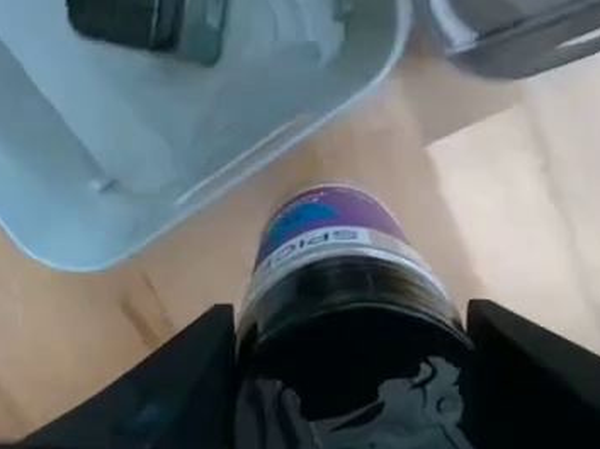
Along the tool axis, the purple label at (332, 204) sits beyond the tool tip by 3 cm.
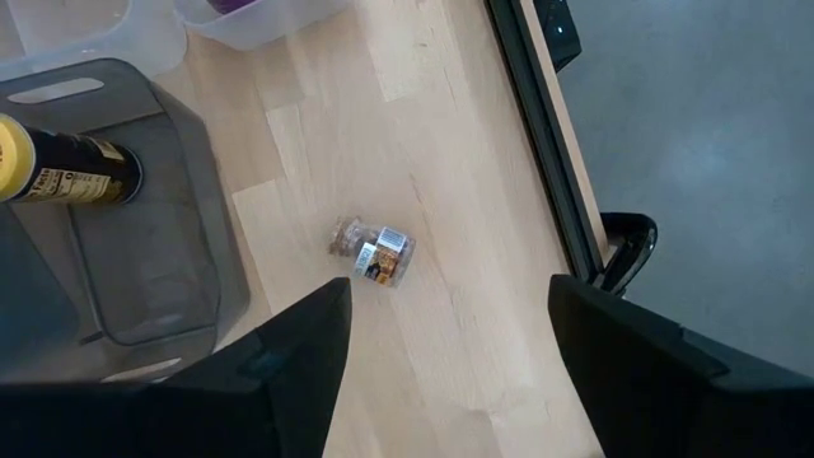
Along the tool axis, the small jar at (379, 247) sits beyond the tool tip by 18 cm.
